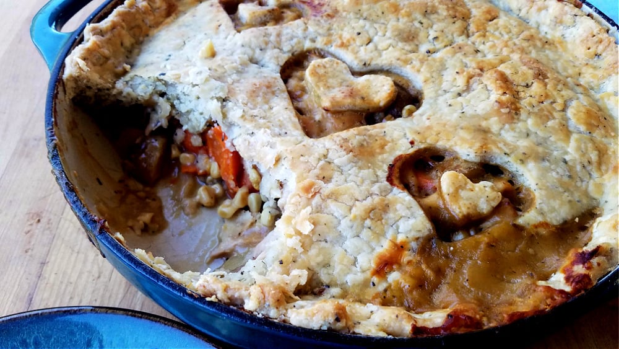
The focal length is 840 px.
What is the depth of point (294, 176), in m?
0.326
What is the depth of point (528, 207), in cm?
32.1
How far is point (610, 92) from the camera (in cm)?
35.7
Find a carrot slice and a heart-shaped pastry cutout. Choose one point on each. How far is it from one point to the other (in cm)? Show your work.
Carrot slice: pixel (225, 159), depth ≈ 37.5 cm
Heart-shaped pastry cutout: pixel (348, 87), depth ≈ 35.7 cm
Difference across the image ≈ 6.2 cm
Depth difference = 37.5 - 35.7 = 1.8 cm
Distance = √(difference across the image² + depth difference²) = √(6.2² + 1.8²) = 6.5 cm
